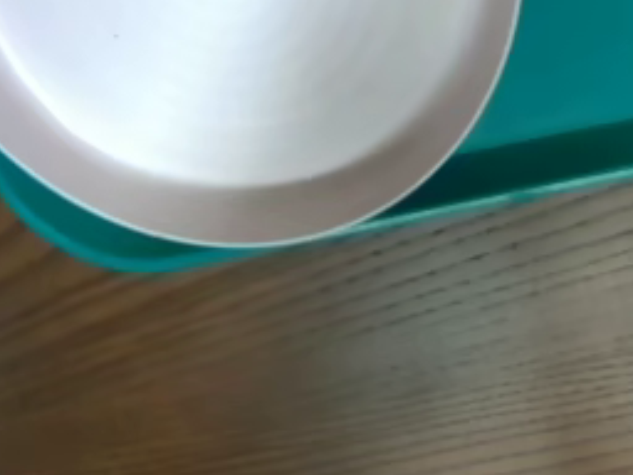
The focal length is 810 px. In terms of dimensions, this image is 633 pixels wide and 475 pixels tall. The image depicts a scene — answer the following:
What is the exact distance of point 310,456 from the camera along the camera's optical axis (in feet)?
1.156

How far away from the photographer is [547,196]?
0.281 meters

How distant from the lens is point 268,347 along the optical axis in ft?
1.081

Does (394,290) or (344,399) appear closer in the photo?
(394,290)

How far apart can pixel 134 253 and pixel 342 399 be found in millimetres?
102

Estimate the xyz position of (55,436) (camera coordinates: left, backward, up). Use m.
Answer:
(0.108, -0.368, -0.085)

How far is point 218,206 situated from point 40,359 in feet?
0.379

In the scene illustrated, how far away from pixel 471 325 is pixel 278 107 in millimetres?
111

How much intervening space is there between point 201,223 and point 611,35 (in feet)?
0.494

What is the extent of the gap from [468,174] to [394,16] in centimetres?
5.8

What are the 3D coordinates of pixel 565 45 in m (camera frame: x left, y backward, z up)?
(-0.081, -0.254, 0.063)

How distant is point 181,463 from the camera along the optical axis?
0.365 metres

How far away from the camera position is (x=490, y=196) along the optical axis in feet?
0.872

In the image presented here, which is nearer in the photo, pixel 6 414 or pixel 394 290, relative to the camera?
pixel 394 290

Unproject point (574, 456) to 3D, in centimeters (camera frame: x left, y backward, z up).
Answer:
(-11.1, -33.2, -9.4)

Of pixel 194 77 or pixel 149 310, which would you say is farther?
pixel 149 310

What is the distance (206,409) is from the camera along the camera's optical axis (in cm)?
34.9

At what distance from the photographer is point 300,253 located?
12.13 inches

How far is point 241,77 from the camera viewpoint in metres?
0.275

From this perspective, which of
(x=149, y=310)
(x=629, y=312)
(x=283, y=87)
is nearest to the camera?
(x=283, y=87)

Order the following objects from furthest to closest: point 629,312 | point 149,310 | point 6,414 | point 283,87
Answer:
point 6,414, point 149,310, point 629,312, point 283,87

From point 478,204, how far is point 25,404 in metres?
0.213

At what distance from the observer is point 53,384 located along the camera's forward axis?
1.164 ft
